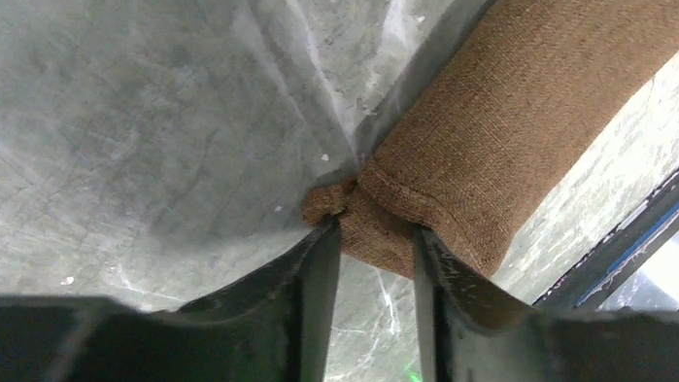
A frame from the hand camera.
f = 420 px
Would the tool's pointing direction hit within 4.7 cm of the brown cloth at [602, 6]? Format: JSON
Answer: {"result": false}
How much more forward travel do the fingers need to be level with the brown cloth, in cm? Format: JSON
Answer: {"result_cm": 4.5}
